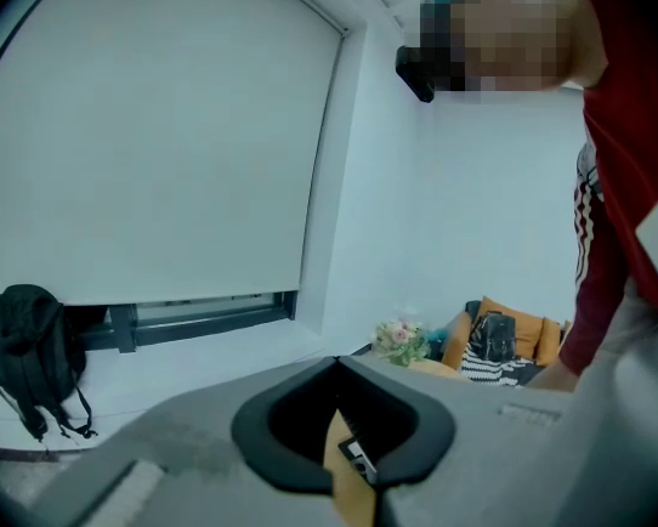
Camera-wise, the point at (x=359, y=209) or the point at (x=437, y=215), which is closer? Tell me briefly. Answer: The nearer one is the point at (x=359, y=209).
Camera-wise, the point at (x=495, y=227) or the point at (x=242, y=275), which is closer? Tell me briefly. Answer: The nearer one is the point at (x=242, y=275).
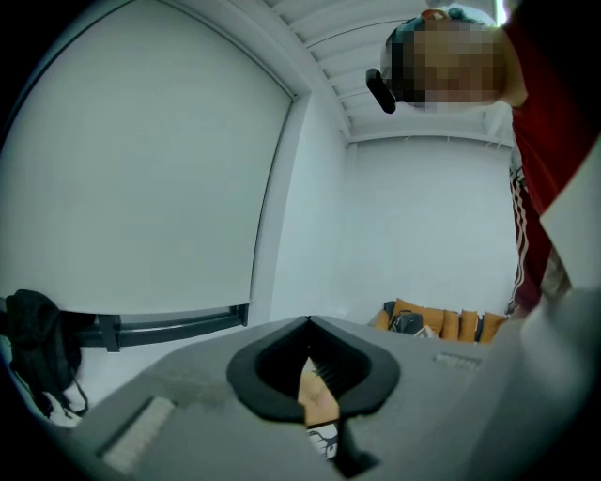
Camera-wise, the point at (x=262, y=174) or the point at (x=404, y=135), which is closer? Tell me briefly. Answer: The nearer one is the point at (x=262, y=174).
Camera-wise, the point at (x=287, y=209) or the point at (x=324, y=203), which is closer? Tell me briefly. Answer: The nearer one is the point at (x=287, y=209).
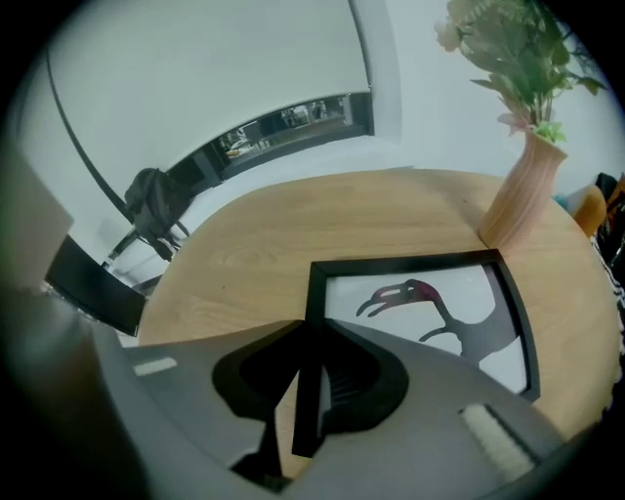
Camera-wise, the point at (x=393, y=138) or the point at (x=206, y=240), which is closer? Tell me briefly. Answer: The nearer one is the point at (x=206, y=240).
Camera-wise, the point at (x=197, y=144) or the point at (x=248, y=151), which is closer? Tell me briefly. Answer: The nearer one is the point at (x=197, y=144).
